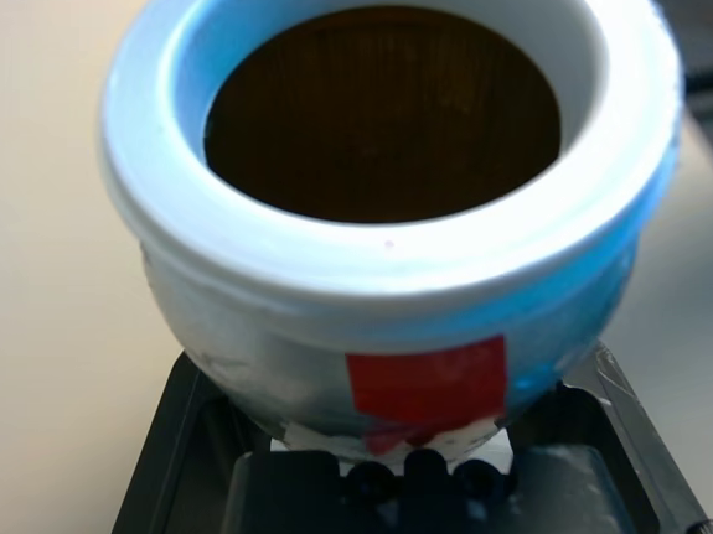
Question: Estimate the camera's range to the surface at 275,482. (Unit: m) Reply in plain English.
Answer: Somewhere near 0.061m.

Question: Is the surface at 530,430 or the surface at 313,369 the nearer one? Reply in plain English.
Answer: The surface at 313,369 is in front.

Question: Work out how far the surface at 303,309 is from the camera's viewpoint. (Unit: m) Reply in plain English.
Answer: Close to 0.047m.

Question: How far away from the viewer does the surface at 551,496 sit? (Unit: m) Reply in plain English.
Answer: Looks like 0.059m.

